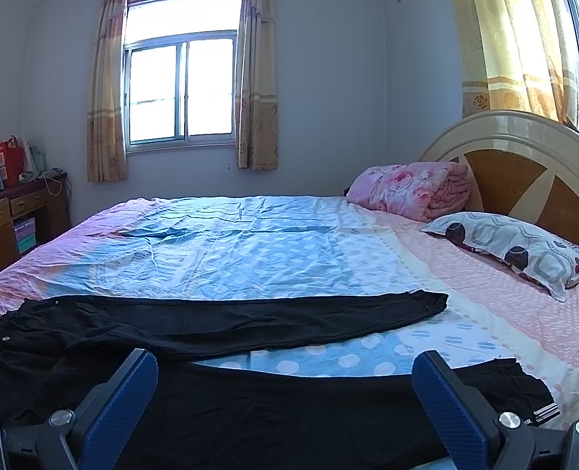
Would you say pixel (478,384) sits under 5 inches away from the camera? Write 1 for yes and 0 for no. Answer: 0
What's the length of the vector from pixel (128,235) to pixel (442,184)? I need it in inches. No need to be exact. Just the number. Answer: 51
Compute the depth of pixel (507,77) in camera coordinates. I need it in inches. No need to be exact. Just the number. Answer: 40
What is the direct line distance between pixel (126,223) and pixel (477,54)? I need it in inches. No need to be exact. Just the number. Answer: 71
